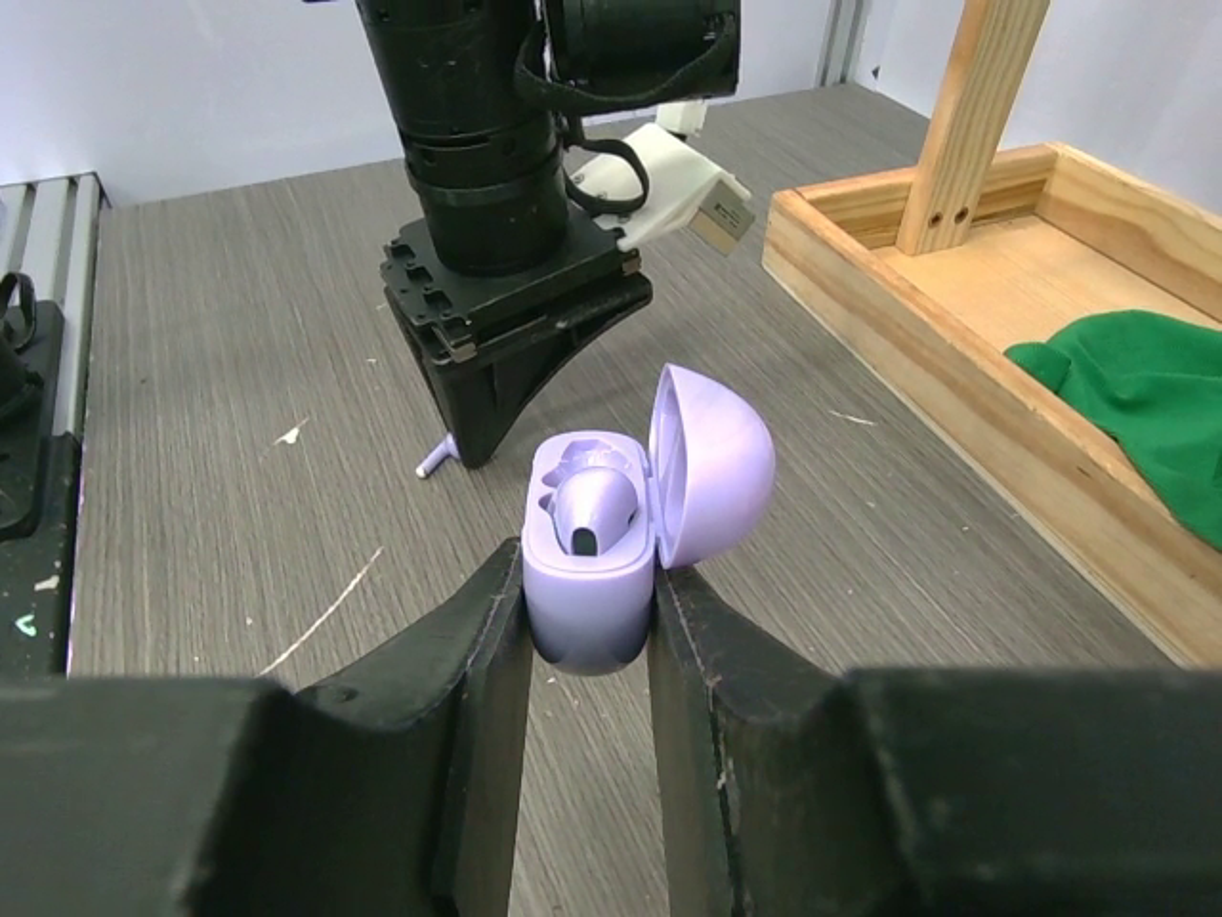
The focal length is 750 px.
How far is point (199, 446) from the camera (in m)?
0.378
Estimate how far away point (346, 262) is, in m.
0.505
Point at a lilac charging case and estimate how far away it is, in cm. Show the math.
Pixel: (613, 511)
Opposite edges: (529, 616), (732, 392)
Apparent size = √((732 - 529)² + (616 - 392)²) = 302 px
Physical size ≈ 4.6 cm
Distance = focal length · physical size / apparent size = 750 · 4.6 / 302 = 11.4 cm
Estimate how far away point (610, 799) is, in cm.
25.5
